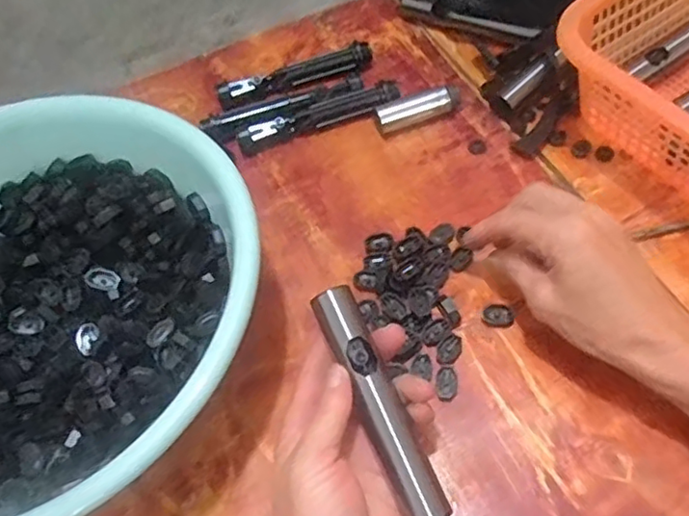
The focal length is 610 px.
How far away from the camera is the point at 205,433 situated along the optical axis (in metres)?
0.396

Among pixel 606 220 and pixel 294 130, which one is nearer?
pixel 606 220

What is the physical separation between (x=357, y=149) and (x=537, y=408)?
0.832 feet

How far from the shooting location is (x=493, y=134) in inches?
20.11

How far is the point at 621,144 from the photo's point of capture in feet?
1.572

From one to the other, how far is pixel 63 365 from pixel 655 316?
14.84 inches

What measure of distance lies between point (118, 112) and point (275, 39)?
21.8cm

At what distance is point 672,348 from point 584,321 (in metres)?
0.048

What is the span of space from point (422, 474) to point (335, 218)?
0.216m

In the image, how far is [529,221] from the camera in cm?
36.7

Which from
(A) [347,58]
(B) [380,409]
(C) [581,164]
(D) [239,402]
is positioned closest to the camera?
(B) [380,409]

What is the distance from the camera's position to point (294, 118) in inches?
20.51

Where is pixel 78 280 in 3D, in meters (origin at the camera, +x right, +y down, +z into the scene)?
(-0.184, 0.016, 0.437)

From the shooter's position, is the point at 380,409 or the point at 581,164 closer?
the point at 380,409

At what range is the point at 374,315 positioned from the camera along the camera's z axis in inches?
16.77

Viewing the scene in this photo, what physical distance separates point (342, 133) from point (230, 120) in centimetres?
9.4

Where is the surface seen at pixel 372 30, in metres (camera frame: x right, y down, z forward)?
(0.027, -0.221, 0.594)

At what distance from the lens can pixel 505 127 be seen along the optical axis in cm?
51.5

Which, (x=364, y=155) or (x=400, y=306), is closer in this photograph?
(x=400, y=306)

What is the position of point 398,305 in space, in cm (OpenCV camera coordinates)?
(3.7, 3.3, 42.2)

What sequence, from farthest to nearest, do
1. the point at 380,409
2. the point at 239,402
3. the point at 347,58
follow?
the point at 347,58 > the point at 239,402 > the point at 380,409

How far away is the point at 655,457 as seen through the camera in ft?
1.184

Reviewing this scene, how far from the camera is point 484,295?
431 mm
